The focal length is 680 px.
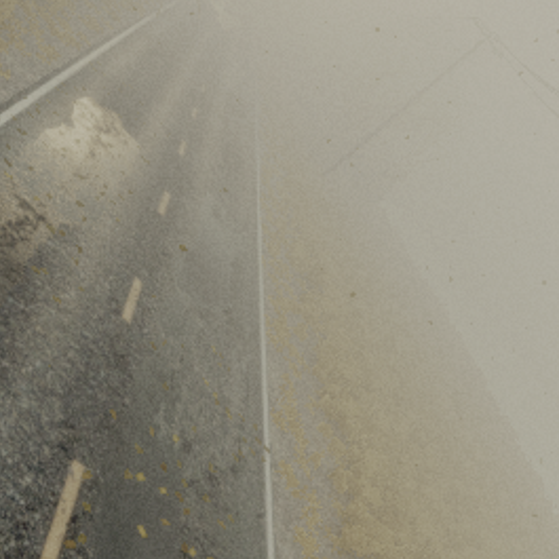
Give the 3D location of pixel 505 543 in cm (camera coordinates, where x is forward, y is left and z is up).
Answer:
(2178, -709, -844)

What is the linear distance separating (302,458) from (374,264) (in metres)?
22.0

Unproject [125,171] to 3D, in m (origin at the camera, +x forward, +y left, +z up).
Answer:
(15.27, 3.56, 2.43)

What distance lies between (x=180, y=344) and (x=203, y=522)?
3.64 m

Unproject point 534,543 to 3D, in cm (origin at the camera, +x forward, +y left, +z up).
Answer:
(2503, -918, -966)

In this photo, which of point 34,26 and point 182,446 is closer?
point 182,446

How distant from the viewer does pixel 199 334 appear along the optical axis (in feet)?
42.1

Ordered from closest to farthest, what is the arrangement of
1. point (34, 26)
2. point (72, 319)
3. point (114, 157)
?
point (72, 319) → point (114, 157) → point (34, 26)

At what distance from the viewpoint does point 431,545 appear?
16.3m

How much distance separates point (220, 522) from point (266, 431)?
3.47 metres

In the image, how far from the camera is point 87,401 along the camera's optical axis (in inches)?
337

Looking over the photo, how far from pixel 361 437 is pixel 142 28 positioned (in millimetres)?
19603

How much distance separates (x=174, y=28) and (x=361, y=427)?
24.3 metres

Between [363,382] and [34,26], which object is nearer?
[34,26]

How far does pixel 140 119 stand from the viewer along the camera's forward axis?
1893 cm

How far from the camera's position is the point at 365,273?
31523 mm

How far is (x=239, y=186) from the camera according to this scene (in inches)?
921

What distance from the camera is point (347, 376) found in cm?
1850

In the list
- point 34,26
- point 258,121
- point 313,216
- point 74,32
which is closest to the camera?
point 34,26

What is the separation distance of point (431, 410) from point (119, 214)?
14.2 m

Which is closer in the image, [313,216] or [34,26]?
[34,26]
